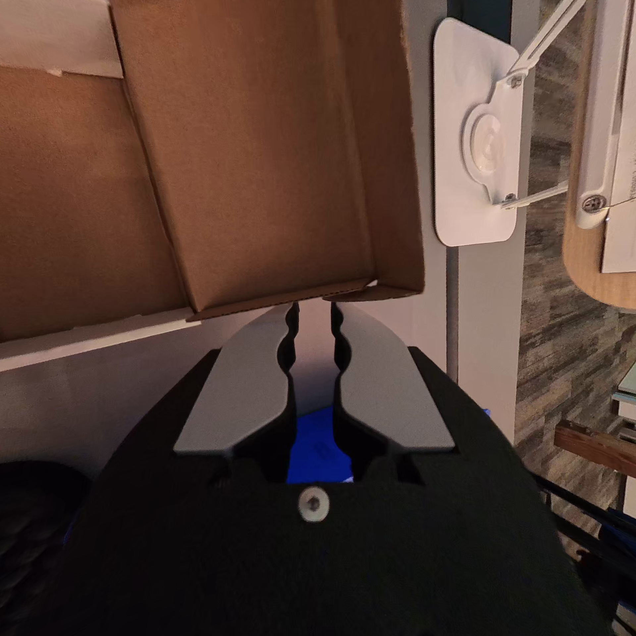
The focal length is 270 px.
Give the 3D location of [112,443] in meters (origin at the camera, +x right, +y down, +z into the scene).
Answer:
(-0.146, 0.089, 0.190)

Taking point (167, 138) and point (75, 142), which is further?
point (75, 142)

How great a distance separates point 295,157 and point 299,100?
0.083 feet

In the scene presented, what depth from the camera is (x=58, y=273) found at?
0.164m

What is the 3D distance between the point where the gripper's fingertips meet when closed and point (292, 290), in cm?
1.7

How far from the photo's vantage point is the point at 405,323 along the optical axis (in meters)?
0.311

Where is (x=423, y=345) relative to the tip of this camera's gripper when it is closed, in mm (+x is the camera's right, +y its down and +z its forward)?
(132, 41, 185)

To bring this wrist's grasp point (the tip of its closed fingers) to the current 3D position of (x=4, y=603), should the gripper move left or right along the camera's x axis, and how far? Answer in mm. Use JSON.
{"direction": "left", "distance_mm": 184}

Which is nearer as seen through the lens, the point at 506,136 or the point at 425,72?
the point at 425,72

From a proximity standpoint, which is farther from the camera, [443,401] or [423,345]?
[423,345]

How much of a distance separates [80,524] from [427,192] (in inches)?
13.76

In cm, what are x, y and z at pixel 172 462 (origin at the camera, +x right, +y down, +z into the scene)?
(-3.3, 3.3, 6.1)

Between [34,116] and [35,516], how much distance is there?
233mm

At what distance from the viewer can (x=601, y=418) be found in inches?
111.28

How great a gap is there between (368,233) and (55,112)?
0.194 meters

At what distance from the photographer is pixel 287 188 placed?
5.50 inches

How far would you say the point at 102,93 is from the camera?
16.2 cm

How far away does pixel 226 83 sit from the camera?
0.128 metres

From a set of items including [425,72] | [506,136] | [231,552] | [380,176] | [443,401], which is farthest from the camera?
[506,136]

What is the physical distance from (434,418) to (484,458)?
0.043ft

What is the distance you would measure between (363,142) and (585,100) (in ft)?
0.583

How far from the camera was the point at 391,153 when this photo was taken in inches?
4.52

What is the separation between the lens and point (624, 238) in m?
0.185

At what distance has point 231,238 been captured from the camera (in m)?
0.143

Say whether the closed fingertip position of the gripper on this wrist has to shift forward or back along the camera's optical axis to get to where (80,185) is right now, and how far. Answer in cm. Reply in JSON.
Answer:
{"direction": "forward", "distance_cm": 1.9}

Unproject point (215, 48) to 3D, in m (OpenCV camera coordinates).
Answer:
(-0.048, -0.126, 0.125)

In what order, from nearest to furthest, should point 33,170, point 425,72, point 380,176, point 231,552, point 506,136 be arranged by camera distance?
point 231,552, point 380,176, point 33,170, point 425,72, point 506,136
